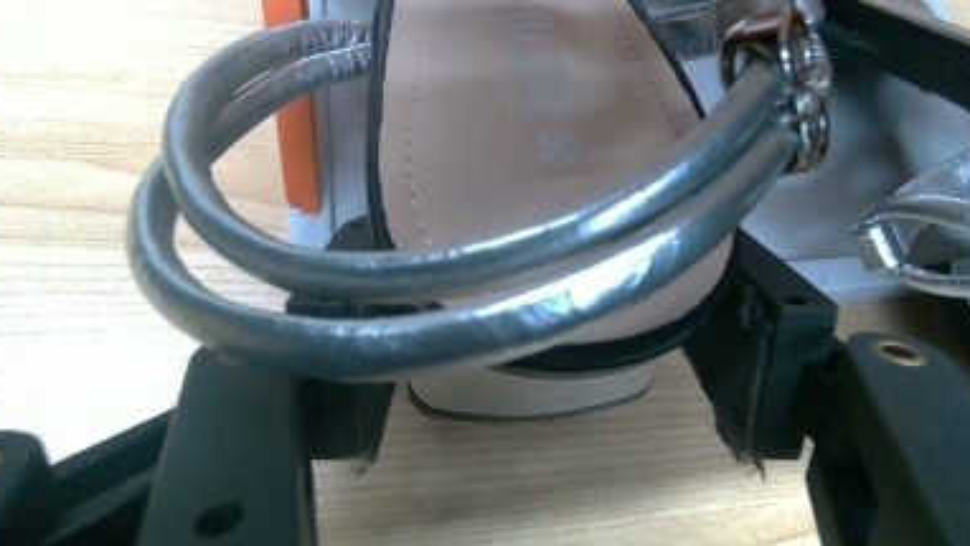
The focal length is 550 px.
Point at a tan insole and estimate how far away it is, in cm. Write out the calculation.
Pixel: (537, 105)
Edges: (382, 104), (691, 104)
Size in the image = 691 - 382 = 309 px
True size ~ 4.9 cm
Distance = focal length * true size / size in the image = 550 * 4.9 / 309 = 8.7 cm
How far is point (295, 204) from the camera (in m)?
0.122
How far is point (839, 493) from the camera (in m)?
0.069
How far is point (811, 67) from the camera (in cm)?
7.4
